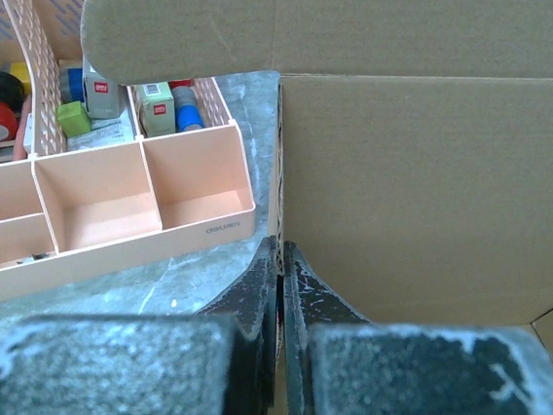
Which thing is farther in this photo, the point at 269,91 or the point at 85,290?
the point at 269,91

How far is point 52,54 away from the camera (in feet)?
1.510

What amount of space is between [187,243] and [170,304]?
0.054m

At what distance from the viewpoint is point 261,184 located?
16.23 inches

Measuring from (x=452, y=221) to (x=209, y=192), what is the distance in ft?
0.818

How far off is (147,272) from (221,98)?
0.172 meters

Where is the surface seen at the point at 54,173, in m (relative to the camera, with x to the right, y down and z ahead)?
(-0.179, -0.027, 0.309)

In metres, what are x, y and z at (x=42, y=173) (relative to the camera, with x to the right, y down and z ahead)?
(-0.185, -0.027, 0.303)

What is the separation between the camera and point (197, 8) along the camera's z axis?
0.112 meters

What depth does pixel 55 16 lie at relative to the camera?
0.443 meters

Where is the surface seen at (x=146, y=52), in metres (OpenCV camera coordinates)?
(-0.041, -0.049, 0.121)

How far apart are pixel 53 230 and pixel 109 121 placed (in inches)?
6.95

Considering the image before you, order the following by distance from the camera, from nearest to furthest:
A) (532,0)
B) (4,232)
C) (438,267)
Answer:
(532,0)
(438,267)
(4,232)

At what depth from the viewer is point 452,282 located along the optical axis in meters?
0.253

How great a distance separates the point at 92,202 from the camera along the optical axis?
0.347 metres

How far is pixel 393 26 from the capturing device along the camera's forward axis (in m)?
0.125

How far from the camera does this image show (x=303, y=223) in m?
0.196

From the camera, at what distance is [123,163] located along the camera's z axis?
326 millimetres

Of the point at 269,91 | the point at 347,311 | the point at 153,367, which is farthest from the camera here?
the point at 269,91

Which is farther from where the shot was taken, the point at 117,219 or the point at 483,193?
the point at 117,219

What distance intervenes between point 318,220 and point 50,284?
0.250 meters

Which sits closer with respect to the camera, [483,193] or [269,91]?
[483,193]

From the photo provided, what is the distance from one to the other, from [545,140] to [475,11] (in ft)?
0.264
